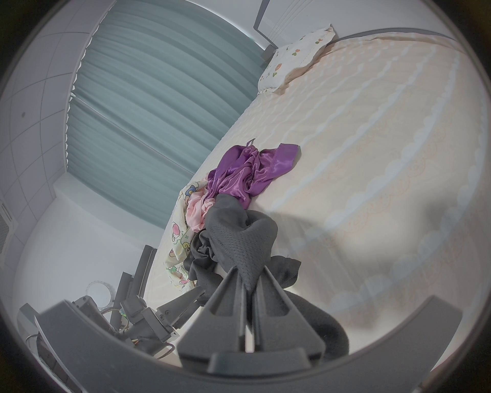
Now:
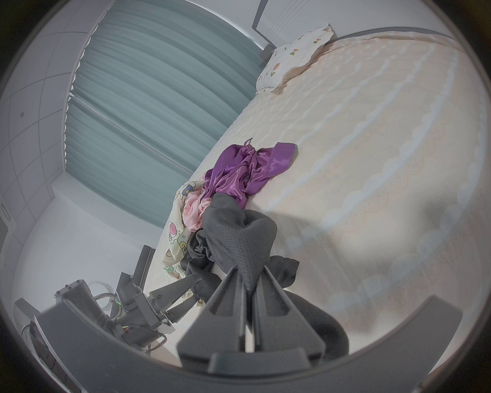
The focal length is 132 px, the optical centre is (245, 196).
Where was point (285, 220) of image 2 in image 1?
[288, 221]
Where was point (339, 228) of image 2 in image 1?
[342, 229]
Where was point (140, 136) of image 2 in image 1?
[142, 136]
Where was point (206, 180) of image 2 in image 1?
[209, 181]
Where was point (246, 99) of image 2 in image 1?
[248, 99]
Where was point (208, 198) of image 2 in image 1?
[212, 199]
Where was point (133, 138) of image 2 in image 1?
[135, 138]
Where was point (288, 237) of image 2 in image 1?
[292, 238]
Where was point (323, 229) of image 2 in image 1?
[326, 230]
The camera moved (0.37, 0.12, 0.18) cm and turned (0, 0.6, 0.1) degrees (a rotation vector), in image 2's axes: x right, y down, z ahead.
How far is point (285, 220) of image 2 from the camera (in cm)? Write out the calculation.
Same point in image 1: (288, 221)
Lens distortion: small
With the camera's turn undone = (288, 221) rotated by (0, -0.6, -0.1) degrees = (287, 221)
Disparity in x = 287 - 285 = 2 px, too small to triangulate
Depth: about 17.3 cm
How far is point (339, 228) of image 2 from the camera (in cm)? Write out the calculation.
Same point in image 1: (342, 229)
Lens distortion: too large to triangulate
Depth: about 11.3 cm
